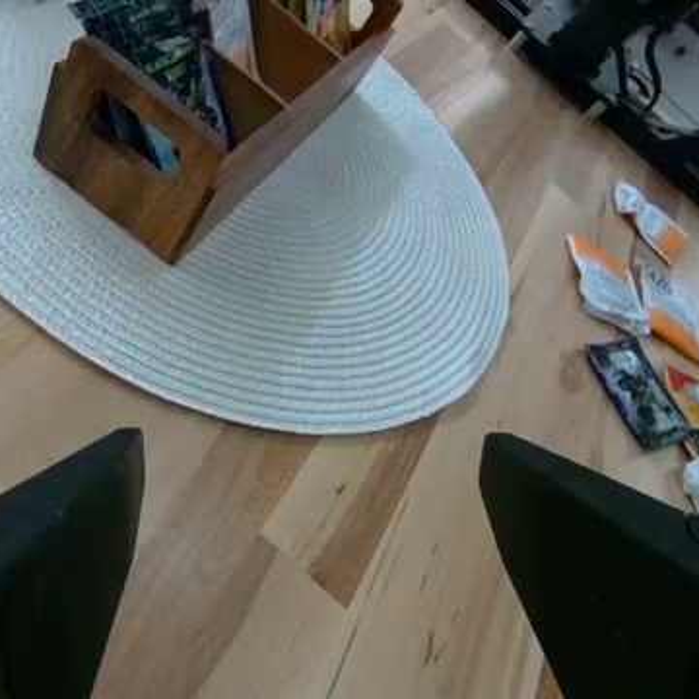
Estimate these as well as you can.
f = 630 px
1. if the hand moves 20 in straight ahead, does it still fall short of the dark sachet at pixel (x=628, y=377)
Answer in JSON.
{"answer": false}
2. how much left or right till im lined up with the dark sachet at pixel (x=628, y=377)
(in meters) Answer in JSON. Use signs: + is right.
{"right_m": 0.223}
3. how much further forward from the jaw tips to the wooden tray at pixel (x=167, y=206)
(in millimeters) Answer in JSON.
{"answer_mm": 174}
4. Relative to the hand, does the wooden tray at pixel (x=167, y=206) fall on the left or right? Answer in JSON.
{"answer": "left"}
